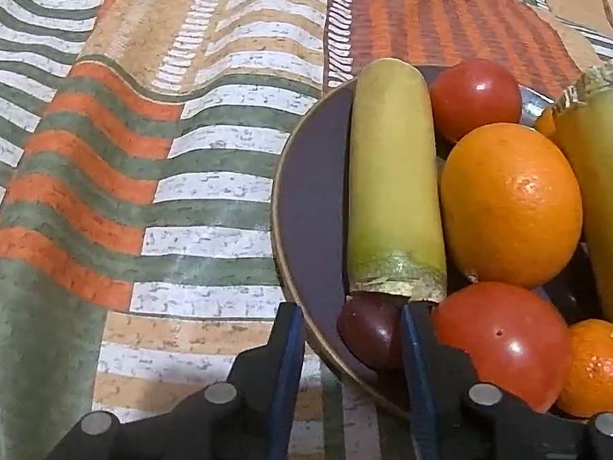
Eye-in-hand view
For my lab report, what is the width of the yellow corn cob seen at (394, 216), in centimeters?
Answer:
3.3 cm
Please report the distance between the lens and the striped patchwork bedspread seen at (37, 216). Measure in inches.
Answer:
4.8 in
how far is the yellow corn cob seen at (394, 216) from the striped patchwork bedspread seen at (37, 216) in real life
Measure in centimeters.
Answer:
13.1 cm
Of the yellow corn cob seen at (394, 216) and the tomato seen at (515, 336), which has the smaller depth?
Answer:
the tomato
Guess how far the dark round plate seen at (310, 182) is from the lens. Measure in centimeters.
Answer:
16.8 cm
